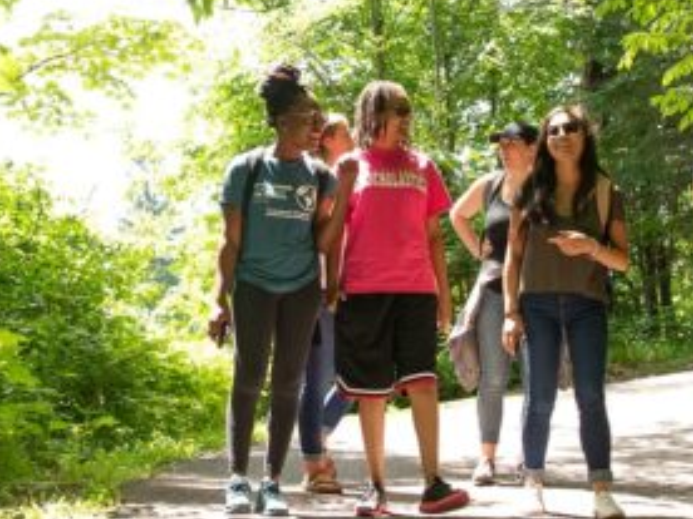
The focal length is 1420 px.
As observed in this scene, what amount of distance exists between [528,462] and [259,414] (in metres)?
11.1

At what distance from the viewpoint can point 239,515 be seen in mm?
7613

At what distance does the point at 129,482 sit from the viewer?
10159mm

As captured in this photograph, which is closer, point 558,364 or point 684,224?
point 558,364

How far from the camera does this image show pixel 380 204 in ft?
26.2

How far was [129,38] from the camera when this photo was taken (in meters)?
19.8

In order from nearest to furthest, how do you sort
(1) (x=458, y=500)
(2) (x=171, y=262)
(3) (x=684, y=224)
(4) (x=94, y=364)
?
(1) (x=458, y=500), (4) (x=94, y=364), (2) (x=171, y=262), (3) (x=684, y=224)

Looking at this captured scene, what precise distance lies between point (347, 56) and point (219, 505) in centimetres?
2678

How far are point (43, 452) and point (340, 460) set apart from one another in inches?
105

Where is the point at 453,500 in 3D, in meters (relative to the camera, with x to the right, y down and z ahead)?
(0.58, 1.30, 7.68)

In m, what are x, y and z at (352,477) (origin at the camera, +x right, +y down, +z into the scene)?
(0.05, 1.60, 10.49)

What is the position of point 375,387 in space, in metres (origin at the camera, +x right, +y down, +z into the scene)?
(0.16, 0.70, 7.79)

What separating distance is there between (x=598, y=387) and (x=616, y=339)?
27.1m

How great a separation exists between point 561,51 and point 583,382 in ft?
92.3

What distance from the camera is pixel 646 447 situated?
1280 cm

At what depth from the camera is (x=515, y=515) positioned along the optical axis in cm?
756

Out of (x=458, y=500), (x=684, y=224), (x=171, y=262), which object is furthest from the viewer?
(x=684, y=224)

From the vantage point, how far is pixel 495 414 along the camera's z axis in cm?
959

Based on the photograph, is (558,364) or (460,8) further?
(460,8)

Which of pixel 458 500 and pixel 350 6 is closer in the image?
pixel 458 500

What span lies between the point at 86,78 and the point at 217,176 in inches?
593

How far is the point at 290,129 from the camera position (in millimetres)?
7616

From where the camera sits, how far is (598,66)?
124 ft
